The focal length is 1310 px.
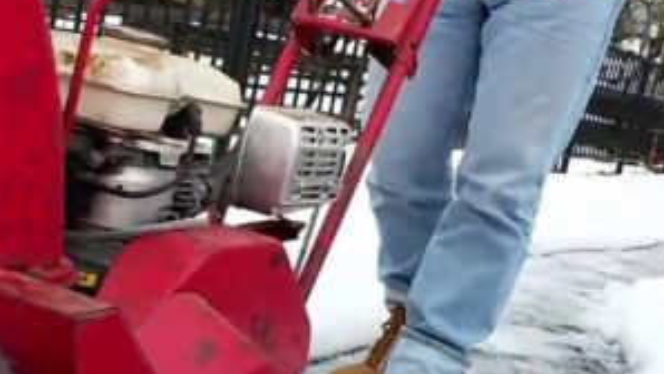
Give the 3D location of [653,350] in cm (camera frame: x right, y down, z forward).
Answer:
(97, 50, 395)

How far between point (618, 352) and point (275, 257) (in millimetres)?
2504

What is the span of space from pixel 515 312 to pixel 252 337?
2647 mm

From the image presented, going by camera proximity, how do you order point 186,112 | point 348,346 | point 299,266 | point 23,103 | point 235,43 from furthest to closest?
1. point 235,43
2. point 348,346
3. point 299,266
4. point 186,112
5. point 23,103

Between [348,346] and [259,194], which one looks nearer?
[259,194]

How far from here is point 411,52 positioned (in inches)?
79.8

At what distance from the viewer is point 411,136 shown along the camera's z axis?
9.25 feet

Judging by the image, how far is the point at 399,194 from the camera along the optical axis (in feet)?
9.46

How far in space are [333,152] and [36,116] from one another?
676mm

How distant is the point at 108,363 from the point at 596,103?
37.5 feet

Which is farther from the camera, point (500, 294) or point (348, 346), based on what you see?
point (348, 346)

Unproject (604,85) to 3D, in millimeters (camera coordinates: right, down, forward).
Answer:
(2562, -946, 12443)

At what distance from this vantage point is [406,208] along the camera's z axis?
2.90m

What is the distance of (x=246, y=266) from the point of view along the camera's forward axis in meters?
1.58

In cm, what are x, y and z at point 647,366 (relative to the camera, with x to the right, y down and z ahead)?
(90, 51, 372)

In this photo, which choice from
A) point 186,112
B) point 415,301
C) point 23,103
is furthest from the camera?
point 415,301

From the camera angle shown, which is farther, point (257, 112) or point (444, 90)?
point (444, 90)

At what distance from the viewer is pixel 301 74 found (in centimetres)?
619

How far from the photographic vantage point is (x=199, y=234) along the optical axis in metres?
1.55

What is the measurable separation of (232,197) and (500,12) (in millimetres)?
947

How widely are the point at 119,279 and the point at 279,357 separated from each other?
329mm

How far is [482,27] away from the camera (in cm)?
270

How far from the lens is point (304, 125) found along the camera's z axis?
1.82 metres
